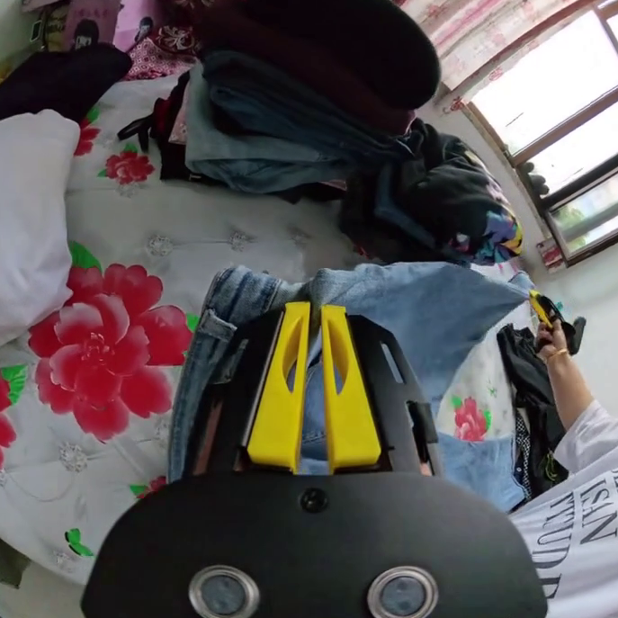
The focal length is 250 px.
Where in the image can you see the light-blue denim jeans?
[434,306]

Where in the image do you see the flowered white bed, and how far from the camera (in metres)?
(137, 243), 0.304 metres

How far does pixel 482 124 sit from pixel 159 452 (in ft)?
7.789

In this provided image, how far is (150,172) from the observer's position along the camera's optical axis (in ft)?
1.130

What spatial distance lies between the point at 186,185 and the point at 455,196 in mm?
470

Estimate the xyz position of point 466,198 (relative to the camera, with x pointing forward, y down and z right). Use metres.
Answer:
(0.377, -0.199, 0.283)

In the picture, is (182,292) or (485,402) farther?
(485,402)

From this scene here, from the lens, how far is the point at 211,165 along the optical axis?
1.155 feet

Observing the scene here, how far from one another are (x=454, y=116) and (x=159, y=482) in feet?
6.877

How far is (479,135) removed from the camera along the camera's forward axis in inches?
49.27

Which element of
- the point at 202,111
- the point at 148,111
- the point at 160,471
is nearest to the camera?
the point at 160,471

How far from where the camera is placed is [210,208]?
38.8cm

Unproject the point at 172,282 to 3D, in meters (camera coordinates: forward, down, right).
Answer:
(0.318, -0.036, -0.187)

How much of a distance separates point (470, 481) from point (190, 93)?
104.1 cm

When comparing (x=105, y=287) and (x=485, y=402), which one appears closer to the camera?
(x=105, y=287)

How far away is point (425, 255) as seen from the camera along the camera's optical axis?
57.9 centimetres

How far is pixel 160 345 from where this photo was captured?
0.285 m

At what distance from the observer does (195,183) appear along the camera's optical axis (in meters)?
0.388

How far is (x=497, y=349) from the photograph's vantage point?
854 mm
